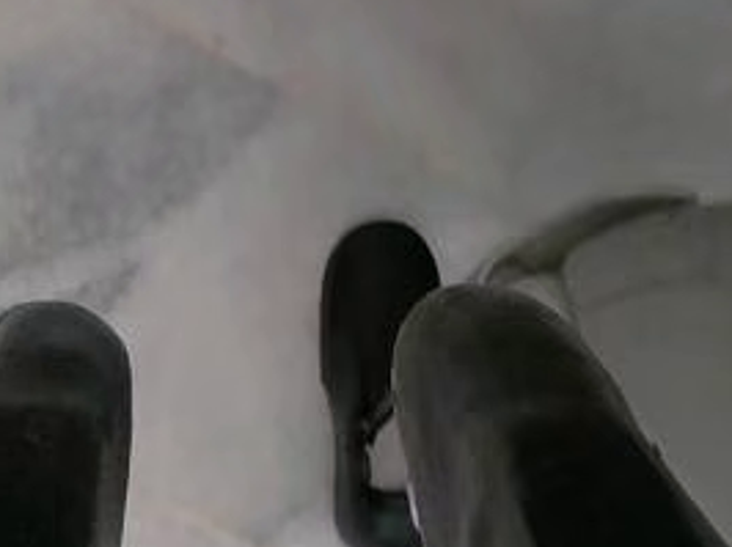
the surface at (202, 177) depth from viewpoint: 63.9 centimeters
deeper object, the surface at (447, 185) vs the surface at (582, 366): The surface at (447, 185)
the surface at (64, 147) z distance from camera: 63.0 centimeters
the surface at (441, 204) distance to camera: 65.8 centimeters
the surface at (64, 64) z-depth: 63.1 centimeters
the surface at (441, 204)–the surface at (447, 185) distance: 1.2 centimeters
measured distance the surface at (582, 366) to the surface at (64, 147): 58.0 centimeters
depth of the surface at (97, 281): 62.9 centimeters
